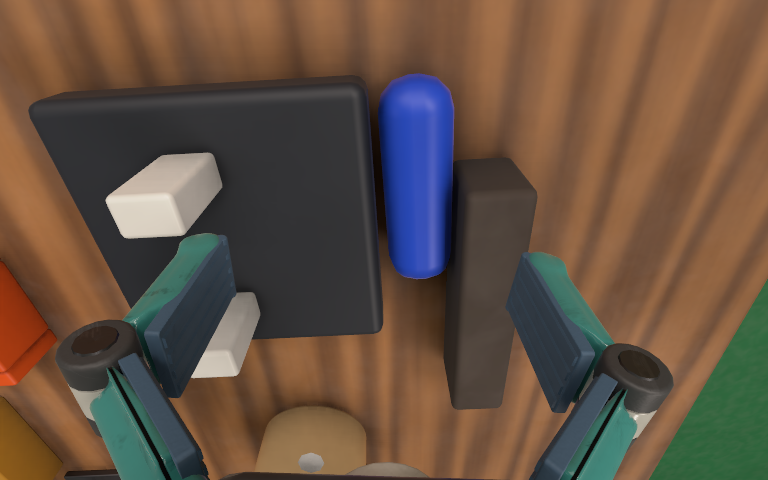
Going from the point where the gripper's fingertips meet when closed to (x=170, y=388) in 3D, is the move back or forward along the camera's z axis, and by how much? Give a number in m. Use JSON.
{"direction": "back", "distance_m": 0.036}

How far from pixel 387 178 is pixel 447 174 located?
3.4 cm

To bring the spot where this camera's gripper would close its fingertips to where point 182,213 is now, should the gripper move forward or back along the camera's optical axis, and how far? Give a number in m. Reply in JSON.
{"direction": "forward", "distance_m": 0.042}

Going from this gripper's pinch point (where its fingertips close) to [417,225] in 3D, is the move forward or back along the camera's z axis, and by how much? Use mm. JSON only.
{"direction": "forward", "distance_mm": 97}

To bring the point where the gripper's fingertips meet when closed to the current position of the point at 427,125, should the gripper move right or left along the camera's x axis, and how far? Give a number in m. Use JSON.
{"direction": "right", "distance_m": 0.026}

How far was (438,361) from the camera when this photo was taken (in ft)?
1.178

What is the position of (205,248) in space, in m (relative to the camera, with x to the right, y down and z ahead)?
(-0.054, 0.003, 0.118)

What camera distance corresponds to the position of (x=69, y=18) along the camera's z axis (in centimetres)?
21.1

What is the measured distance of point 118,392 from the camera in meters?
0.077

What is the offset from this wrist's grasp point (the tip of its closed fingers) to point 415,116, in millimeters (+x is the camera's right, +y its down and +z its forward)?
(19, -74, 64)

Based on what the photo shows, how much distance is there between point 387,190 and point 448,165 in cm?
3.8

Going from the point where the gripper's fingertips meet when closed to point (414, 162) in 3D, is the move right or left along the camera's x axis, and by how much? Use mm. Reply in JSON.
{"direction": "right", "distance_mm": 20}

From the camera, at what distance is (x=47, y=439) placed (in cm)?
41.7

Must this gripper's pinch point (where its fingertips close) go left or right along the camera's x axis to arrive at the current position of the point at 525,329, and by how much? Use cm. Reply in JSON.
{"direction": "right", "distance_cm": 4.9}

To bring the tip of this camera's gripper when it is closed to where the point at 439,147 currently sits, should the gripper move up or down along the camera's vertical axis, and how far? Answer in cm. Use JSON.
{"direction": "up", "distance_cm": 6.0}

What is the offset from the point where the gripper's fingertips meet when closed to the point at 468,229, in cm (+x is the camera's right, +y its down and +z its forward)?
(5.1, -1.7, 8.5)

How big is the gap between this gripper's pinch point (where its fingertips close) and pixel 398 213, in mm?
101

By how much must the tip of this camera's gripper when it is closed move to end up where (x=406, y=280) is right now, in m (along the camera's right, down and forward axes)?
(0.021, 0.021, 0.173)

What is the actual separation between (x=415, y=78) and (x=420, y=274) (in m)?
0.118

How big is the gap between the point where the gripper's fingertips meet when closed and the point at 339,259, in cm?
12.1
